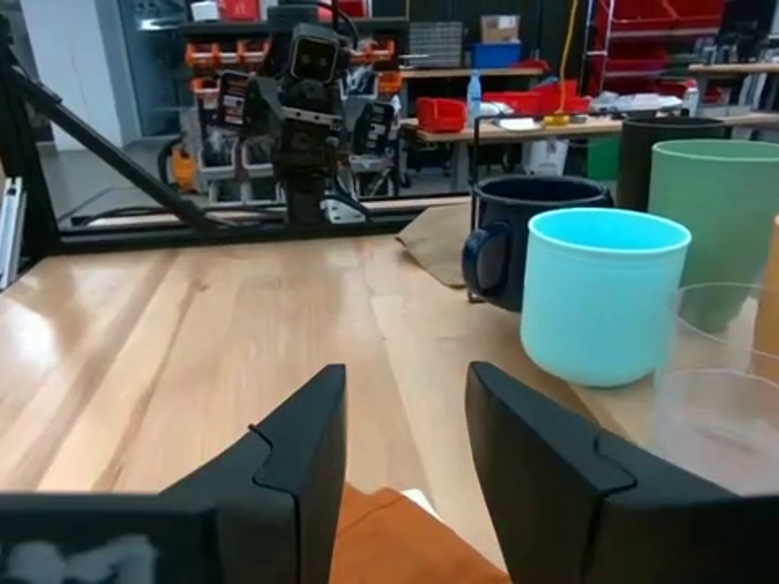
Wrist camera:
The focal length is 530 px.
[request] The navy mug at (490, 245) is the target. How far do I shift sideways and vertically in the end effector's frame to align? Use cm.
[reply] right 8.9 cm, down 4.6 cm
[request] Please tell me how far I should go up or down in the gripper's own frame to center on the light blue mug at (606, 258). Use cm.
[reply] down 2.1 cm
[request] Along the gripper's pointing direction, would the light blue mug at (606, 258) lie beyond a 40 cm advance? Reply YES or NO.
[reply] NO
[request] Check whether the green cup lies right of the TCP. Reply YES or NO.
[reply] YES
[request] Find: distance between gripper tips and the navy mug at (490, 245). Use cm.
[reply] approx. 29.4 cm
